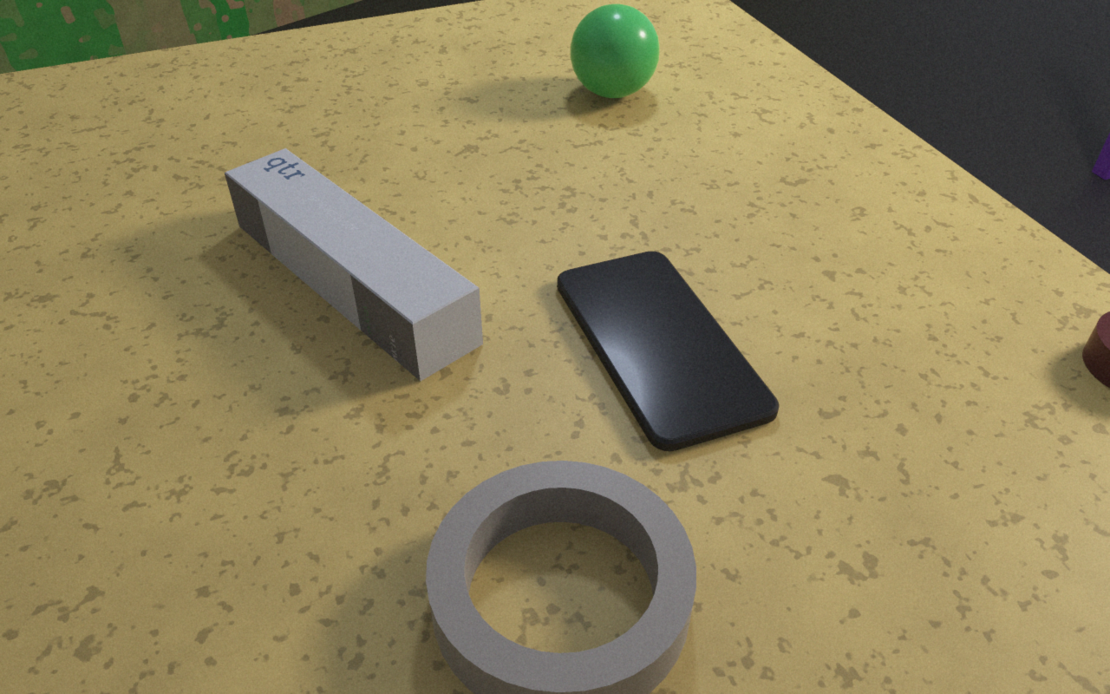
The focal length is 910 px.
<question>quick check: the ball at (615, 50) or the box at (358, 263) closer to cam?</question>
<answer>the box</answer>
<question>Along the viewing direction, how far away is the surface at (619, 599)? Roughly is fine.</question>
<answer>15 inches</answer>
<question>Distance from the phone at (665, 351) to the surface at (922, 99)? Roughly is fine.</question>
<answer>98 inches</answer>
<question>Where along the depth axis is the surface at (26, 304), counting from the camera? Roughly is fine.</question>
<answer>20 inches</answer>
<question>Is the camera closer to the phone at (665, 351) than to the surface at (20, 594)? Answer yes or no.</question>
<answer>no</answer>
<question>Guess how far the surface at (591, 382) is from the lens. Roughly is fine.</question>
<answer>18 inches</answer>
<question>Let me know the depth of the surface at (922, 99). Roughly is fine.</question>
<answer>103 inches</answer>
